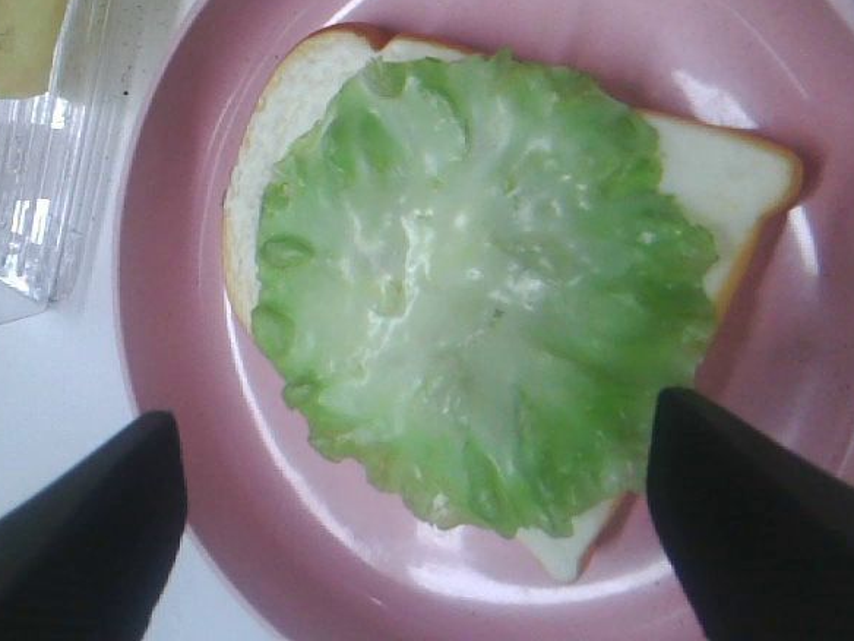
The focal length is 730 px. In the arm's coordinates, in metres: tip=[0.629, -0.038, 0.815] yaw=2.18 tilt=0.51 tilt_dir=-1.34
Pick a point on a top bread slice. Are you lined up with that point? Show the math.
Top bread slice: at (731, 179)
Spot straight below the gripper: (498, 369)
Error right in the image ≈ 0.043 m
Error up in the image ≈ 0.043 m
Image right, in the arm's axes = (cos(yaw), sin(yaw)) = (cos(2.18), sin(2.18)) = (-0.572, 0.820)
Image up, in the arm's axes = (-sin(yaw), cos(yaw)) = (-0.820, -0.572)
Move = error right × image right + error up × image up = 0.043 × (-0.572, 0.820) + 0.043 × (-0.820, -0.572) = (-0.060, 0.011) m
New position = tip + move = (0.629, -0.038) + (-0.060, 0.011) = (0.569, -0.027) m
Distance to move = √((-0.060)² + 0.011²) = 0.061 m
Lined up (within 0.02 m)? 0.061 ≥ 0.02, so no
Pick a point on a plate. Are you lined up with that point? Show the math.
Plate: at (718, 32)
Spot straight below the gripper: (498, 369)
Error right in the image ≈ 0.037 m
Error up in the image ≈ 0.073 m
Image right, in the arm's axes = (cos(yaw), sin(yaw)) = (cos(2.18), sin(2.18)) = (-0.572, 0.820)
Image up, in the arm's axes = (-sin(yaw), cos(yaw)) = (-0.820, -0.572)
Move = error right × image right + error up × image up = 0.037 × (-0.572, 0.820) + 0.073 × (-0.820, -0.572) = (-0.081, -0.011) m
New position = tip + move = (0.629, -0.038) + (-0.081, -0.011) = (0.548, -0.049) m
Distance to move = √((-0.081)² + (-0.011)²) = 0.082 m
Lined up (within 0.02 m)? 0.082 ≥ 0.02, so no
